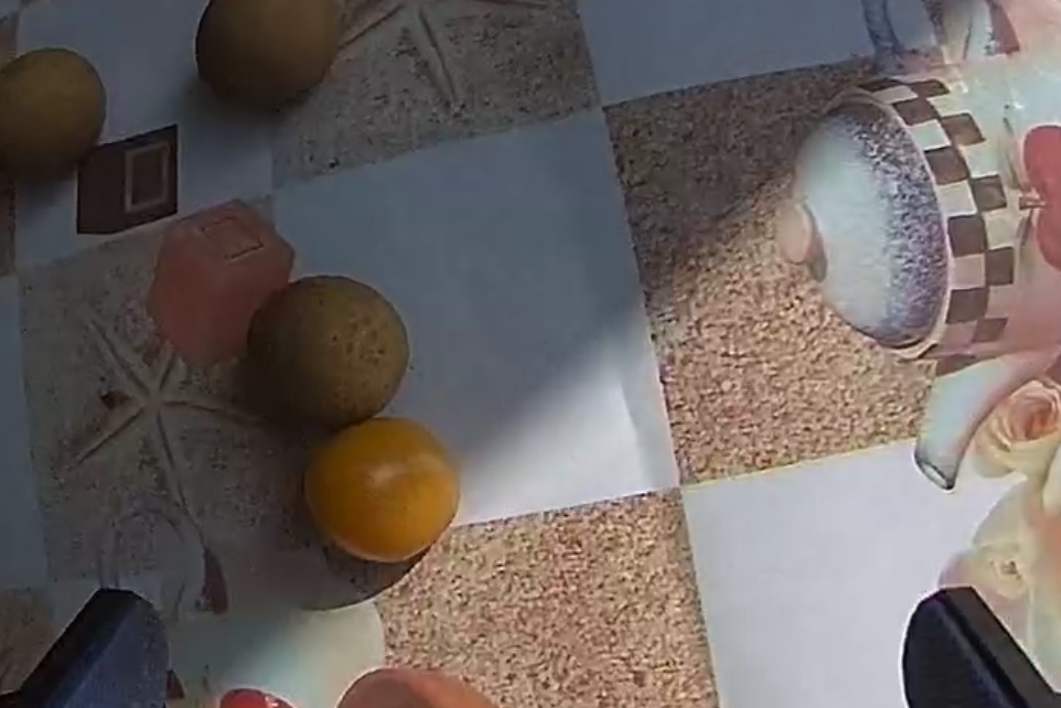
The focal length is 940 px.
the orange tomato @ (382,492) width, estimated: 0.9 inches
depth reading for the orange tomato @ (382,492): 5.6 inches
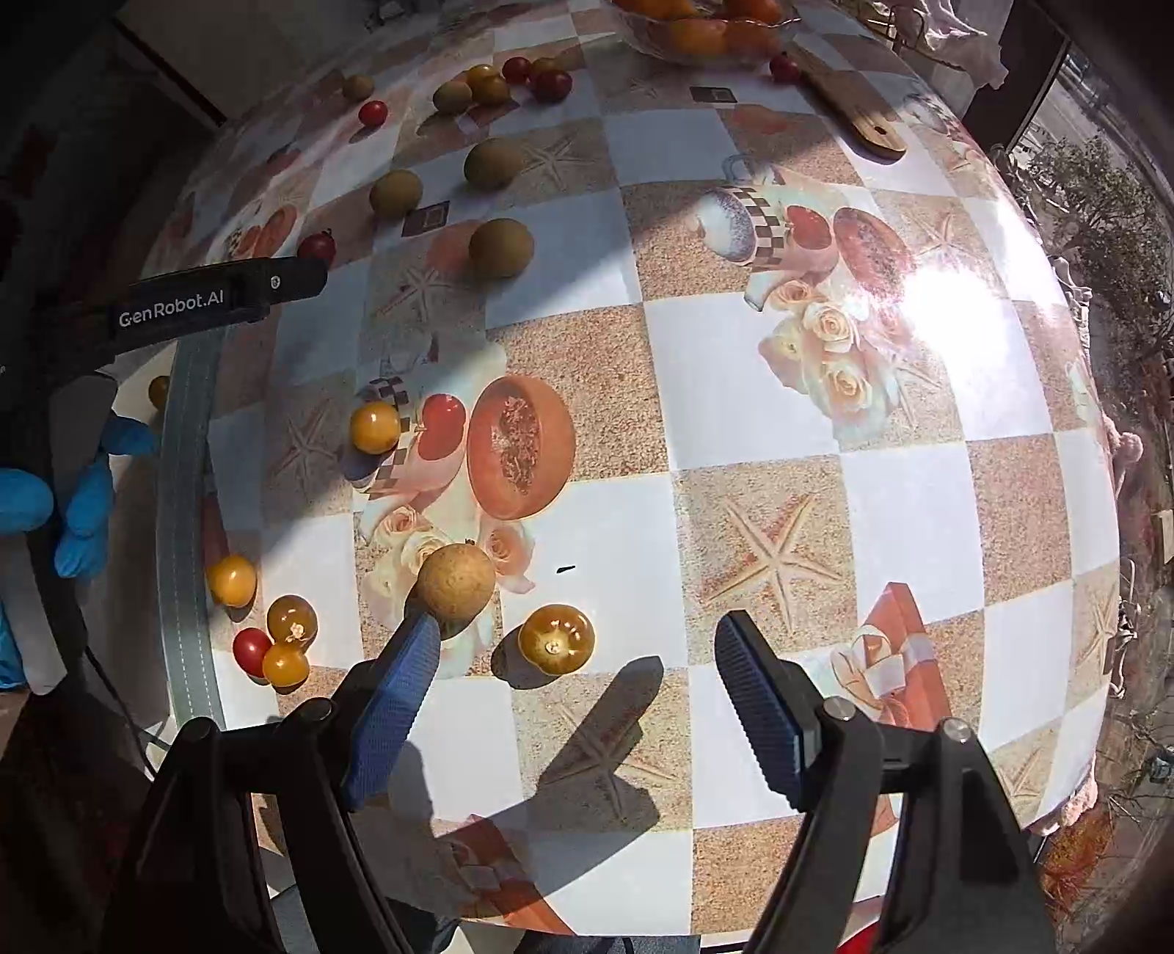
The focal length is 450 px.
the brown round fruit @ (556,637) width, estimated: 0.9 inches
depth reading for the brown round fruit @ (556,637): 5.2 inches
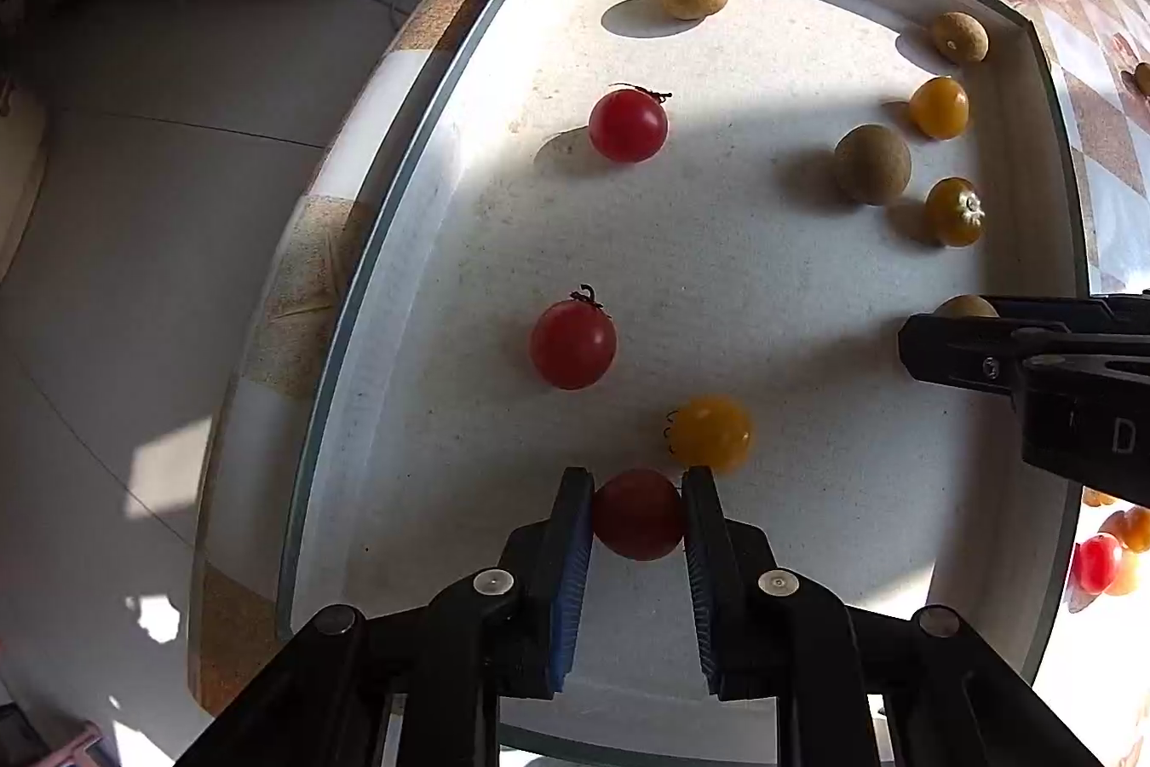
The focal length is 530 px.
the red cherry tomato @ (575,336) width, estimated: 0.9 inches
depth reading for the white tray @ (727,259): 6.0 inches
